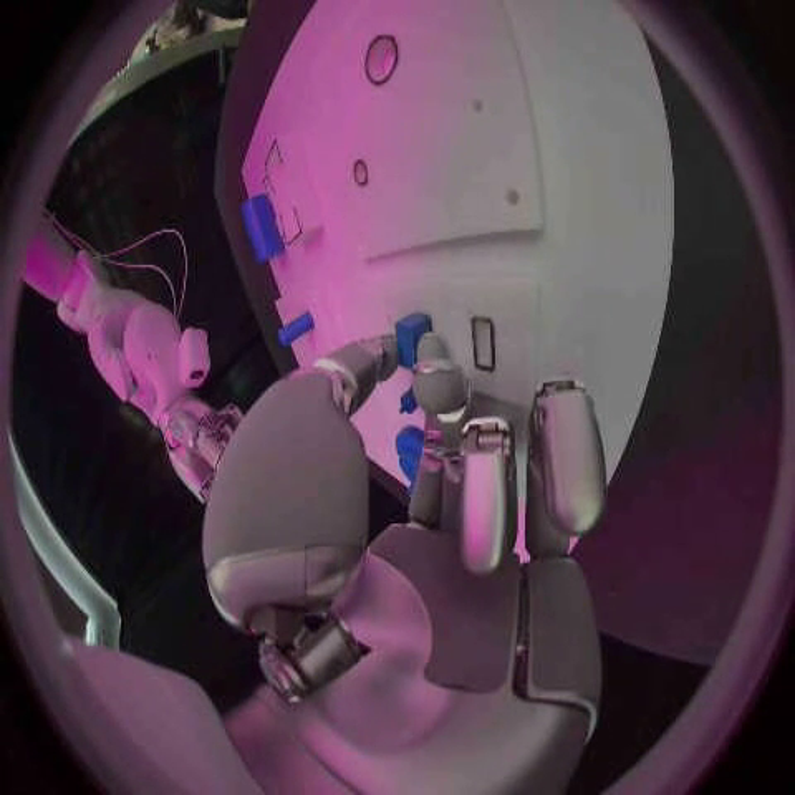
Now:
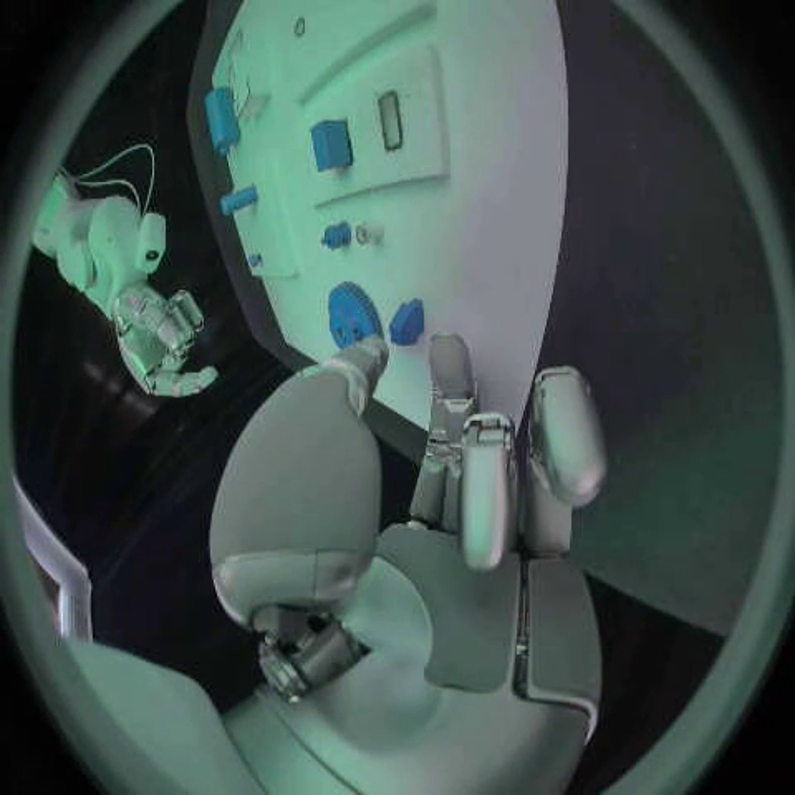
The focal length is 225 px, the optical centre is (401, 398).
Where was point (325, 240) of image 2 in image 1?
[403, 408]
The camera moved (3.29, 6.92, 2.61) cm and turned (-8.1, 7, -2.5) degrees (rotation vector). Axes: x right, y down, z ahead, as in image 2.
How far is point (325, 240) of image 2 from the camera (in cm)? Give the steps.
Match in image 1: (403, 408)
Lens distortion: too large to triangulate
Depth by eye ≈ 13.5 cm
